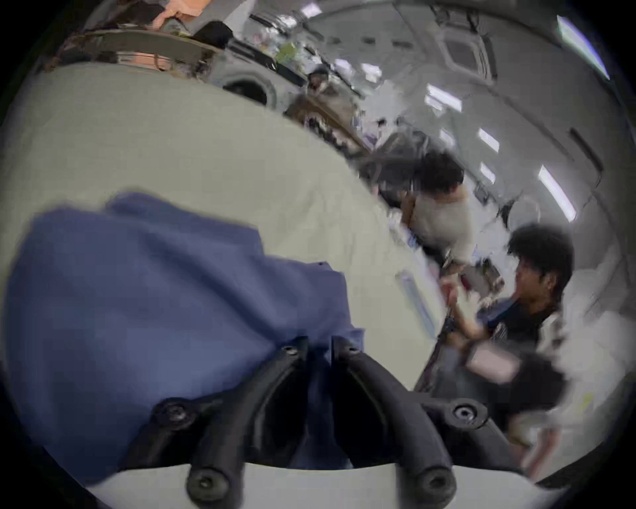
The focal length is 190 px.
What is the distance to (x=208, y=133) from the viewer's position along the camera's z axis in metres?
0.206

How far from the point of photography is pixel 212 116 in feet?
0.819

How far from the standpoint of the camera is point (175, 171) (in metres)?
0.138

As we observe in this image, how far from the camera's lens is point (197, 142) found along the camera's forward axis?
0.179 meters

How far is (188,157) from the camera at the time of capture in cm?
15.6

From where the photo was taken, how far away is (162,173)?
12.6 centimetres
